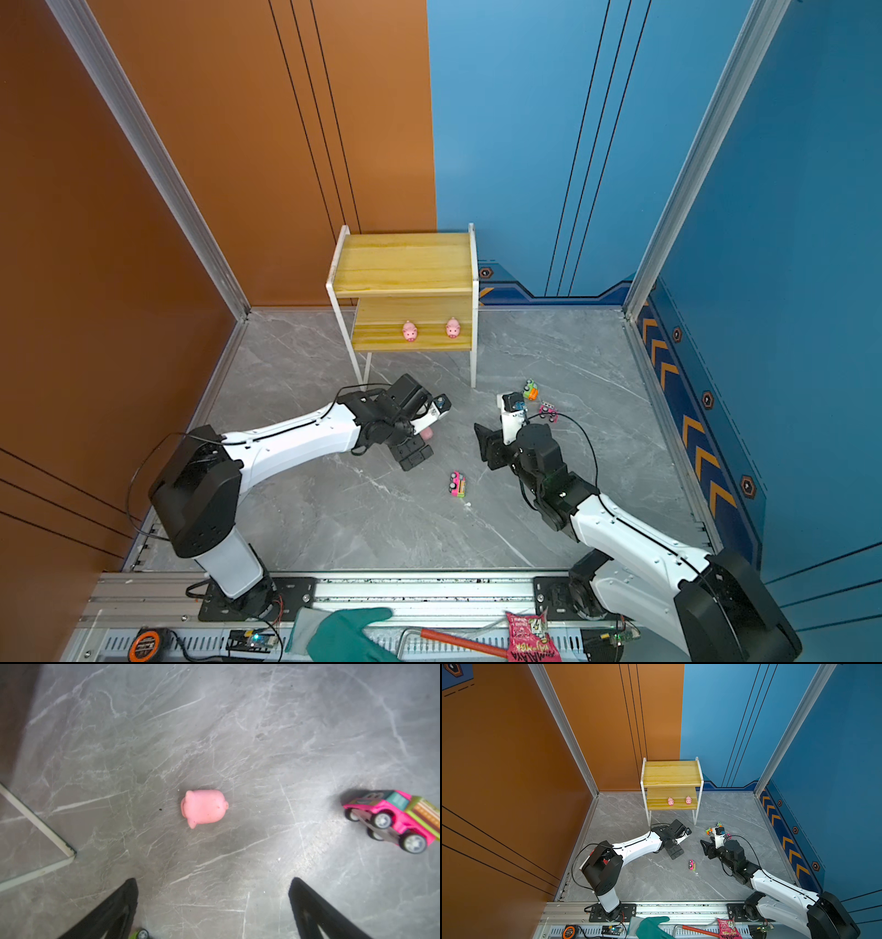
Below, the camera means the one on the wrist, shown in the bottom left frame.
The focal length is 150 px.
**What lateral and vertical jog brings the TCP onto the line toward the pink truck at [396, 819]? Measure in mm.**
Right: 124mm, up: 29mm.

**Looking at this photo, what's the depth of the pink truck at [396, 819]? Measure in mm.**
104mm.

